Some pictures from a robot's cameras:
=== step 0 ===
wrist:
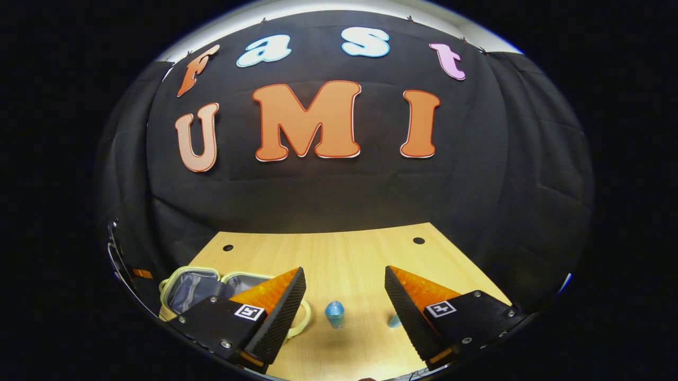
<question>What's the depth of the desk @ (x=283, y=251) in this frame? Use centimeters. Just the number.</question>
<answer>63.9</answer>
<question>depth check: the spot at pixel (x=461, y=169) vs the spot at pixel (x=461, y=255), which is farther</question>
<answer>spot at pixel (x=461, y=169)</answer>
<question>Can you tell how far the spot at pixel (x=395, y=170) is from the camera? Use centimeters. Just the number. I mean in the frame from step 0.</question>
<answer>62.7</answer>
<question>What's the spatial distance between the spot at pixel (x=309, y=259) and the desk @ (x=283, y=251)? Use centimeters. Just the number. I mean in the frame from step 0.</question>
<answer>12.7</answer>
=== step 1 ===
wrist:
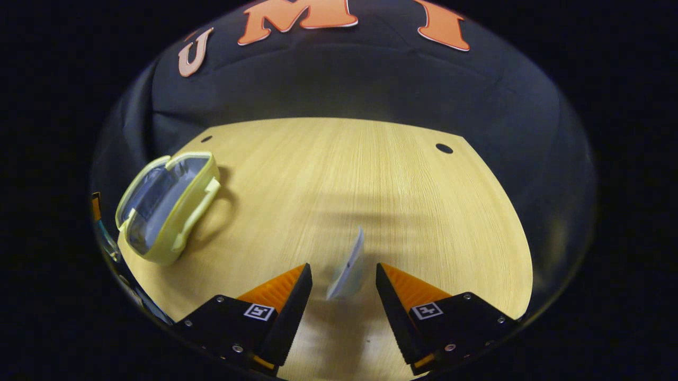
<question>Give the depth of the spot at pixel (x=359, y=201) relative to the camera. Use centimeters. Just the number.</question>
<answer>28.1</answer>
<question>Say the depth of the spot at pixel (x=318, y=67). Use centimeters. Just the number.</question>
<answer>35.9</answer>
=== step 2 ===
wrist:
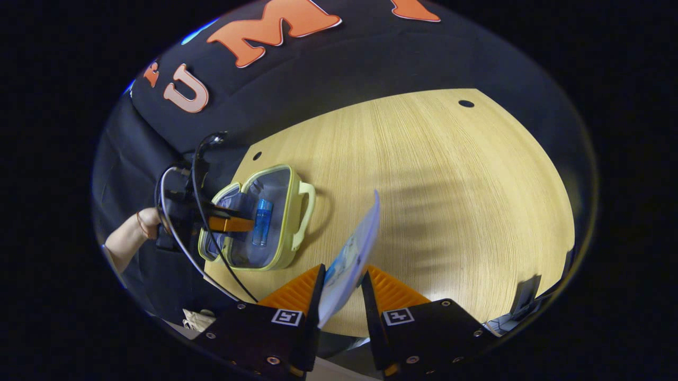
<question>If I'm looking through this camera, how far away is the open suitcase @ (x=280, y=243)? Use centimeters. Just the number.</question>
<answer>30.3</answer>
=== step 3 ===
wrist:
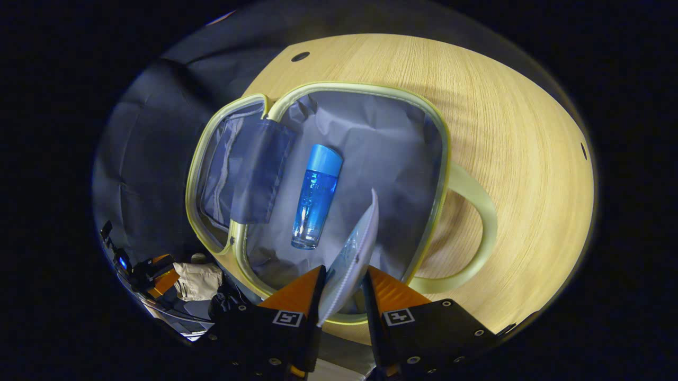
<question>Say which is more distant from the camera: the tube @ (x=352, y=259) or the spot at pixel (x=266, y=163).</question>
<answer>spot at pixel (x=266, y=163)</answer>
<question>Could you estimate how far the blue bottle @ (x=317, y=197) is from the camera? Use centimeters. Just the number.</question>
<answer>21.0</answer>
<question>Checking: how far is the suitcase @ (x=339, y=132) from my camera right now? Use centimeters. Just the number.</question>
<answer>22.8</answer>
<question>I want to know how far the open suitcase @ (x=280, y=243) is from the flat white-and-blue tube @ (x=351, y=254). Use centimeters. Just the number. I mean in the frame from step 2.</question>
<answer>23.7</answer>
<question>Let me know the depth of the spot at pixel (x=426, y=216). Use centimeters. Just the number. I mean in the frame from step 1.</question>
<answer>25.6</answer>
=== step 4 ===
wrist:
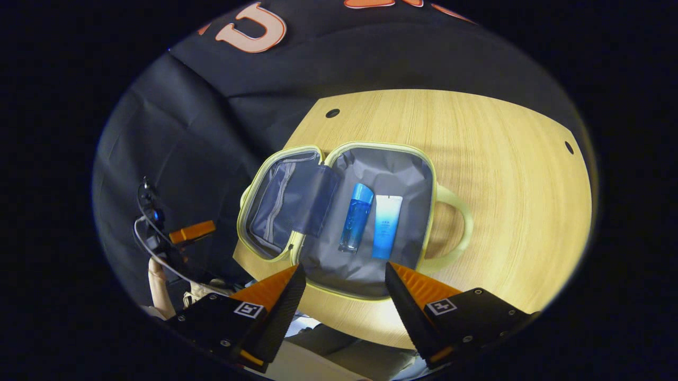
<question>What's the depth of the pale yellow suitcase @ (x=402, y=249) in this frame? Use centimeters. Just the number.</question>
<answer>26.2</answer>
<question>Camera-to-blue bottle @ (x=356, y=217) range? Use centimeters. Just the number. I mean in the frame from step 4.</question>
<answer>31.8</answer>
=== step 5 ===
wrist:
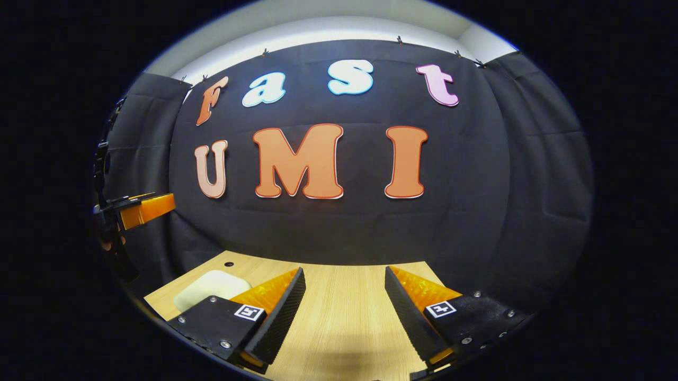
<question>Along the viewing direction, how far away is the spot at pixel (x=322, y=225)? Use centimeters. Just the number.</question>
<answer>69.2</answer>
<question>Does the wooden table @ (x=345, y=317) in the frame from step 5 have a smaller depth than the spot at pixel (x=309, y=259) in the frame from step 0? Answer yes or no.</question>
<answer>yes</answer>
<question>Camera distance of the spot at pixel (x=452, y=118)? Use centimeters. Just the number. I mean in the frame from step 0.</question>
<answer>52.3</answer>
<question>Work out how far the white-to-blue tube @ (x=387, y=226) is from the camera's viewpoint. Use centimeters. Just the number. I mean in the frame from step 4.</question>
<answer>28.4</answer>
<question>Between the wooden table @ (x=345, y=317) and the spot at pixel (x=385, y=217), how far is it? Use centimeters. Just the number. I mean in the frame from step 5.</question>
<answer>45.3</answer>
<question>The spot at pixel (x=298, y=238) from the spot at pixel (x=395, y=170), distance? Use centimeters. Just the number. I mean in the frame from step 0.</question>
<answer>52.5</answer>
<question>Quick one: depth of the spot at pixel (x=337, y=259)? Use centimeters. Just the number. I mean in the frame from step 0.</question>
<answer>59.1</answer>
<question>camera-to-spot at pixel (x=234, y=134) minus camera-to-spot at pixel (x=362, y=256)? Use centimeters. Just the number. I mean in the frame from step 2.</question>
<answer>56.9</answer>
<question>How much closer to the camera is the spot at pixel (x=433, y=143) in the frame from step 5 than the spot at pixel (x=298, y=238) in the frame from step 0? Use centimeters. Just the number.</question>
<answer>16.8</answer>
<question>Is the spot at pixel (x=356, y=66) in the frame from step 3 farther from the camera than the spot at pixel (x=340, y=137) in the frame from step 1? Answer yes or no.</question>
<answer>no</answer>
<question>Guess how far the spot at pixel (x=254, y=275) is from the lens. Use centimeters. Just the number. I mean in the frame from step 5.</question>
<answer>62.8</answer>
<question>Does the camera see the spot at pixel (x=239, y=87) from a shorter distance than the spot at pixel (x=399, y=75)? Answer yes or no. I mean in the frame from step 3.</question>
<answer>no</answer>
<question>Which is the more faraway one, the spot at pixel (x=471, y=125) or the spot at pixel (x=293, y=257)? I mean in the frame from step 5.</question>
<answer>spot at pixel (x=293, y=257)</answer>
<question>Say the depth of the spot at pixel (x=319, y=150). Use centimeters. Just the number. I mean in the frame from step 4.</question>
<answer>38.2</answer>
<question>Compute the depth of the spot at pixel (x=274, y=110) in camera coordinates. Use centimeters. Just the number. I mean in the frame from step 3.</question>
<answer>19.7</answer>
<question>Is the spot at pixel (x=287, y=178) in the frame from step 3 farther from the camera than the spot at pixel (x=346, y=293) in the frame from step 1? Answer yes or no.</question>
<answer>yes</answer>
